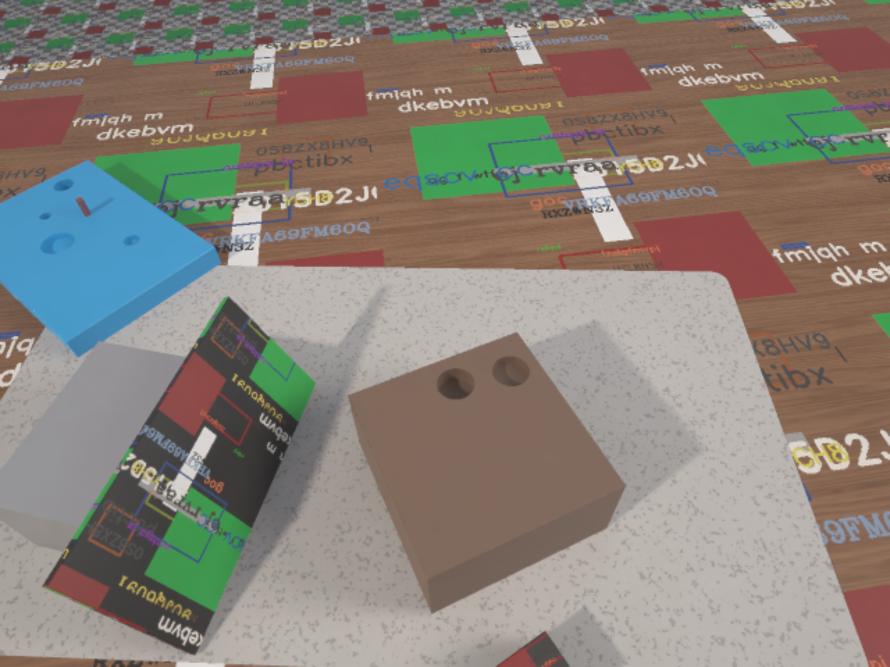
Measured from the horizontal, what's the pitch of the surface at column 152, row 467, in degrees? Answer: 62
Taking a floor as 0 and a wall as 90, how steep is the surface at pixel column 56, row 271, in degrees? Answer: 0
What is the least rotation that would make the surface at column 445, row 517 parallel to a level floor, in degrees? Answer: 0
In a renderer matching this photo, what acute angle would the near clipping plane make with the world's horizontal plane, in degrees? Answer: 40
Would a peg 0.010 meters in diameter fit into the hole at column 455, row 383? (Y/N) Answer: Y
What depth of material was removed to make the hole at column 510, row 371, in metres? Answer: 0.007
